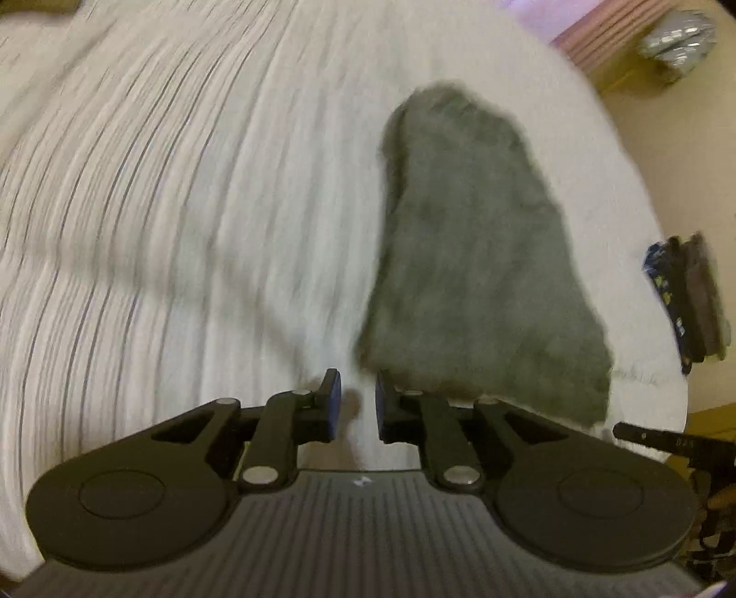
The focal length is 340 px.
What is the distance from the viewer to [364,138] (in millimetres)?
283

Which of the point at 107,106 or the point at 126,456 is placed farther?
the point at 107,106

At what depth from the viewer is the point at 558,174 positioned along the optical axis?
50.5 cm

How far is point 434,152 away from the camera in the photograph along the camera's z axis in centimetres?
30.4

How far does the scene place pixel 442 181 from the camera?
0.296 metres

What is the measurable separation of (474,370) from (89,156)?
314 millimetres

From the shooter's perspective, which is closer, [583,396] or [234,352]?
[234,352]

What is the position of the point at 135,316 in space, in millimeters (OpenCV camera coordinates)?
(-122, 12, 151)

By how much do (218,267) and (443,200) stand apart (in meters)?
0.198

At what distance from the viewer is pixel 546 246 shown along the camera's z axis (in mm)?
345

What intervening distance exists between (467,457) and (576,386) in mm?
308

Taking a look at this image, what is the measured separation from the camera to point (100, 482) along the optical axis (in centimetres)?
4.5

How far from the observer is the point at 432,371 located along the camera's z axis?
226mm

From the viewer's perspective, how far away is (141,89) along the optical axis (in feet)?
0.612

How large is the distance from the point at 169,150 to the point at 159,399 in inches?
6.14

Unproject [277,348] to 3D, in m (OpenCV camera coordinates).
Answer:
(-0.049, 0.031, 0.185)

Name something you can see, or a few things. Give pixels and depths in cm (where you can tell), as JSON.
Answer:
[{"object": "silvery bag", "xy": [681, 42]}, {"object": "white striped bed sheet", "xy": [183, 183], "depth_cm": 18.3}, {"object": "dark grey garment", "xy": [478, 238], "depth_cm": 29.0}]

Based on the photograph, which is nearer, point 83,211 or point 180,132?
point 83,211
